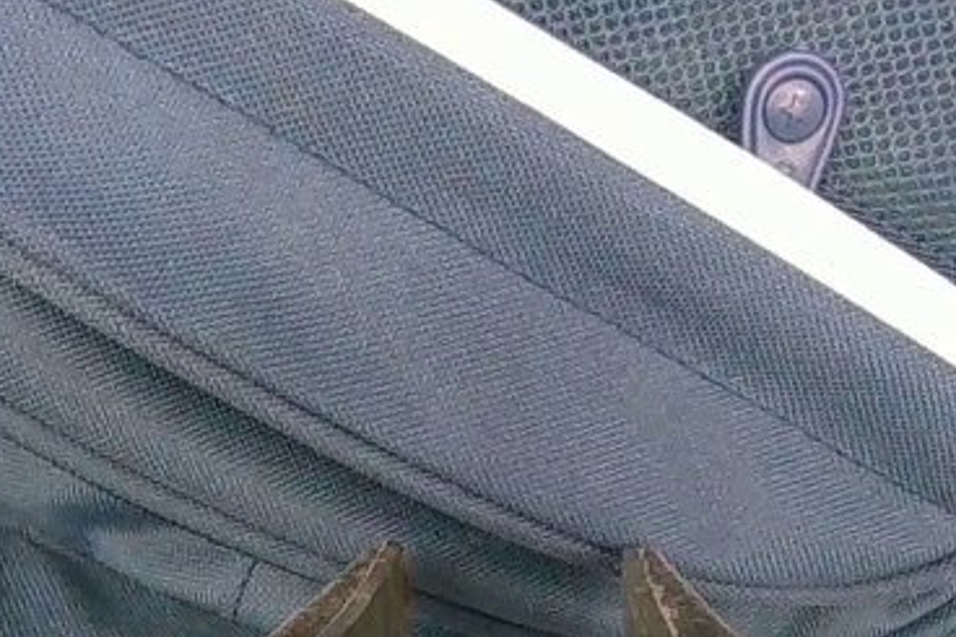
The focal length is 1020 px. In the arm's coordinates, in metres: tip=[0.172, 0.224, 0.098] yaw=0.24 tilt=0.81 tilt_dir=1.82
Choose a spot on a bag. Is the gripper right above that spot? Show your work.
Bag: at (188, 248)
Going straight down, the gripper lands at: (515, 566)
Gap right in the image ≈ -0.042 m
Gap up in the image ≈ 0.047 m
Image right, in the arm's axes = (cos(yaw), sin(yaw)) = (cos(0.24), sin(0.24)) = (0.971, 0.238)
Image up, in the arm's axes = (-sin(yaw), cos(yaw)) = (-0.238, 0.971)
Move = gap right * image right + gap up * image up = -0.042 * (0.971, 0.238) + 0.047 * (-0.238, 0.971) = (-0.052, 0.036) m
New position = tip + move = (0.172, 0.224) + (-0.052, 0.036) = (0.120, 0.260) m
Distance to move = sqrt((-0.052)^2 + 0.036^2) = 0.063 m
Lined up (within 0.02 m)? 0.063 >= 0.02, so no
